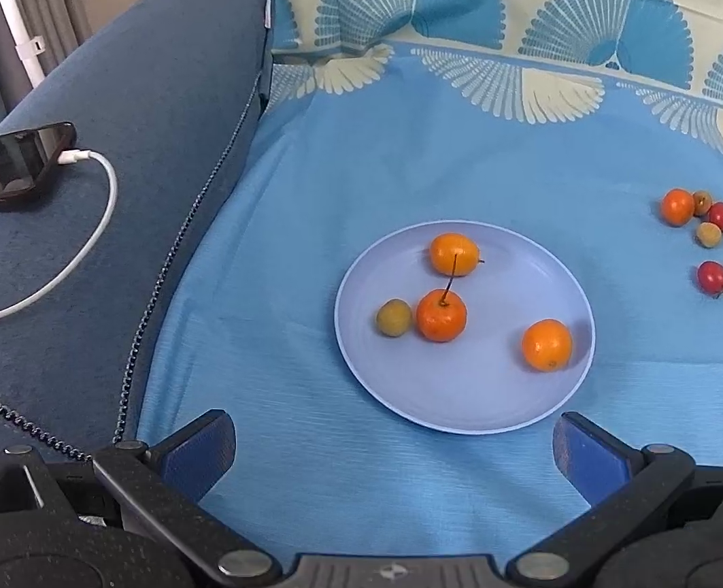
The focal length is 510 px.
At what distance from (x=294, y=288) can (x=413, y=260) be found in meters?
0.10

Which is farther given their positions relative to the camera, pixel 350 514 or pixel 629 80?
pixel 629 80

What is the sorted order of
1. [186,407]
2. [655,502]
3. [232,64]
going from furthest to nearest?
1. [232,64]
2. [186,407]
3. [655,502]

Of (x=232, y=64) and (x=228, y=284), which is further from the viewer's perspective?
(x=232, y=64)

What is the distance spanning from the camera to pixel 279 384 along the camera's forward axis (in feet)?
1.12

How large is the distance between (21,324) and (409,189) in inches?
13.83

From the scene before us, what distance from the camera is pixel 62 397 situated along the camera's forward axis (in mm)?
246

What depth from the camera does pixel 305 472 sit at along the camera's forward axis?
0.30m

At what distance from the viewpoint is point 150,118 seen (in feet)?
1.19

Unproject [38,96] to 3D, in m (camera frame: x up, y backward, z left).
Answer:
(0.164, -0.341, 0.276)

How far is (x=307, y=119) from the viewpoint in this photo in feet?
1.76

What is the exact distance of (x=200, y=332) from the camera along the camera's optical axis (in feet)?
1.18

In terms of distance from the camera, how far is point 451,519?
0.28 m

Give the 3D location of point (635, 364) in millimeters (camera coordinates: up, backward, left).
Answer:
(-54, -341, -207)

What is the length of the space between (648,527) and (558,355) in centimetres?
27.1

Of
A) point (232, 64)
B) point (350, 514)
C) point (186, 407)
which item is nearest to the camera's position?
point (350, 514)

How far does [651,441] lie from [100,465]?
0.34 m

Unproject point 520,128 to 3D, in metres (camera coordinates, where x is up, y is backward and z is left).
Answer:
(0.185, -0.525, -0.175)

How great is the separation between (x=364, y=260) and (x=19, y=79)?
67.1 cm

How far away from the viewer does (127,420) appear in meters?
0.30

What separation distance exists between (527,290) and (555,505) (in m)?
0.17

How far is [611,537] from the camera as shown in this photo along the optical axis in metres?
0.06
